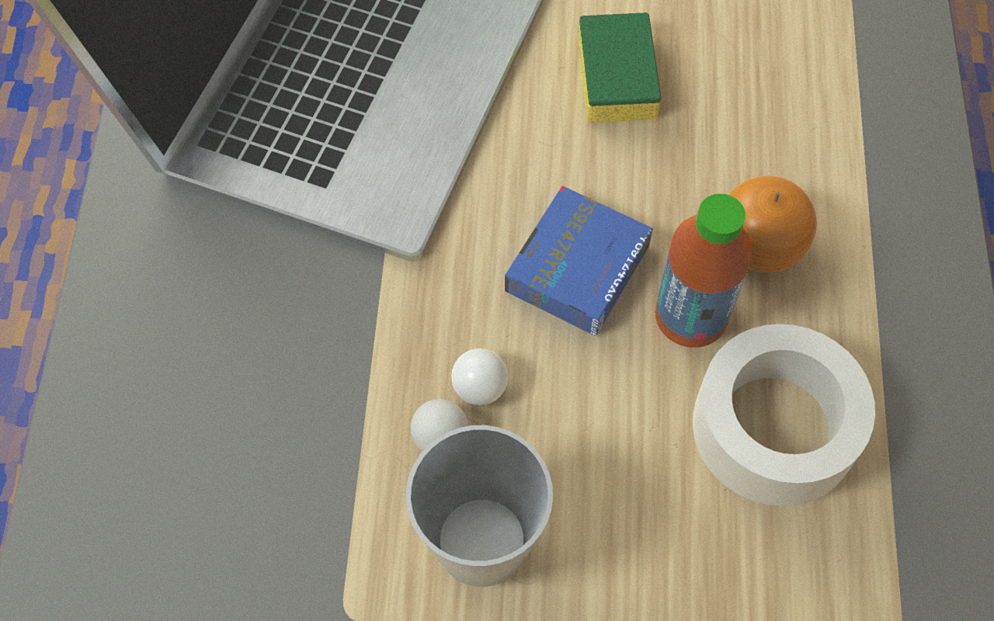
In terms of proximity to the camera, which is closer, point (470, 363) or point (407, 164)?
point (470, 363)

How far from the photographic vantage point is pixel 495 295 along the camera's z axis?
93.1 centimetres

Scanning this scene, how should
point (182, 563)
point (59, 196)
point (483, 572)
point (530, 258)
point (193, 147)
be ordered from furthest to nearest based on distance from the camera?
1. point (59, 196)
2. point (193, 147)
3. point (530, 258)
4. point (182, 563)
5. point (483, 572)

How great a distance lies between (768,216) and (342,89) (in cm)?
35.4

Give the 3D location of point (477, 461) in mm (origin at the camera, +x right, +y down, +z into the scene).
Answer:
(-13, 98, 809)

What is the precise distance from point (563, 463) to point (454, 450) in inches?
4.36

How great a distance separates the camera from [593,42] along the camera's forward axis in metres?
1.002

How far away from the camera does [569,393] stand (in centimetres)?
89.5

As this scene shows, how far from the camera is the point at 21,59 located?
1923 mm

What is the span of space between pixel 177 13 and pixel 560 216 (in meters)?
0.329

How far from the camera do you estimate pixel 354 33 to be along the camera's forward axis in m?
1.027

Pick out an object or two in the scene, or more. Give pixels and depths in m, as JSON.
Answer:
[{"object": "box", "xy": [578, 260], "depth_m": 0.913}, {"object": "sponge", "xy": [618, 67], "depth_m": 0.990}]

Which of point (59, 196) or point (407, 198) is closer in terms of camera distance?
point (407, 198)

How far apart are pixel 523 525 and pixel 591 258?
0.203 metres

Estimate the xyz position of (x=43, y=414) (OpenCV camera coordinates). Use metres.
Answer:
(-0.324, 0.074, 0.890)

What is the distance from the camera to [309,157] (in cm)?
97.2

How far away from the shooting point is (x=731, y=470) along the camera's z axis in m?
0.838

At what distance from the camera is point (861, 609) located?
82.4 cm
